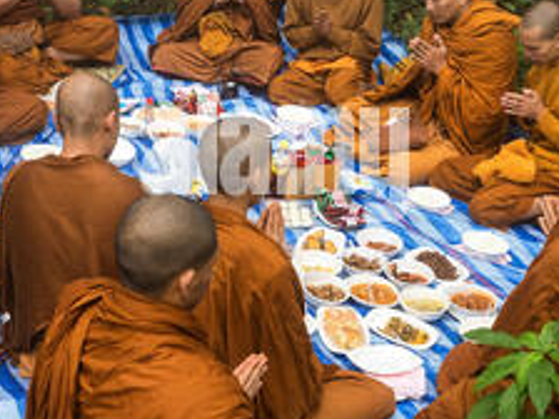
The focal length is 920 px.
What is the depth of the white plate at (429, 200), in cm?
769.7
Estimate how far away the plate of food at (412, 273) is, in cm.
648.4
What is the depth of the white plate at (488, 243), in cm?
707.4
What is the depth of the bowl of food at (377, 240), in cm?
693.8
